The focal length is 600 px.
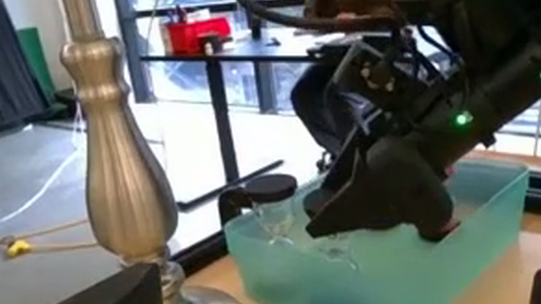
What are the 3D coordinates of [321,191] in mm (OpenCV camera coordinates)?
(40, 31, 467)

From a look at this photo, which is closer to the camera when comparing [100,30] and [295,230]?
[100,30]

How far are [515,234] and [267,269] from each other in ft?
0.83

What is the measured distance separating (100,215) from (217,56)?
91.21 inches

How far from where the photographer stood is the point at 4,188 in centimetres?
382.1

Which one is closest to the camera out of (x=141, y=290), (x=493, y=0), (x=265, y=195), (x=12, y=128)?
(x=141, y=290)

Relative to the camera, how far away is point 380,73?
1.340 feet

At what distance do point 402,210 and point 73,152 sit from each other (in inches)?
171.02

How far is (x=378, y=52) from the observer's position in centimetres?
41.8

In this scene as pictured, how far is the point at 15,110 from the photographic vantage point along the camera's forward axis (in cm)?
493.9

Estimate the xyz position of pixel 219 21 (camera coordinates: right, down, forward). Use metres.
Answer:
(-0.234, -0.604, 2.838)

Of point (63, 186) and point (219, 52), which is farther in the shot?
point (63, 186)

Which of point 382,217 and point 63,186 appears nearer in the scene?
point 382,217

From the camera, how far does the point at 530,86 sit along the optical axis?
40.1 centimetres

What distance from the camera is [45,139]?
487.8 cm

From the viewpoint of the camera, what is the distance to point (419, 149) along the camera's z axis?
1.361 ft

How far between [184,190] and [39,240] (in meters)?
0.81

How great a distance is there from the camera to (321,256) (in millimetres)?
459

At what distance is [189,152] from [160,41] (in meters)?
1.15

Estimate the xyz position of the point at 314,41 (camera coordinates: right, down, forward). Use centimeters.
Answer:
(17.8, -44.3, 245.0)

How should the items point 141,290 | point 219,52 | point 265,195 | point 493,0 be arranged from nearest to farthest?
point 141,290 < point 493,0 < point 265,195 < point 219,52

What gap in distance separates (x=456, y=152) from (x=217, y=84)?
2738 millimetres

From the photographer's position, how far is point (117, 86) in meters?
0.39
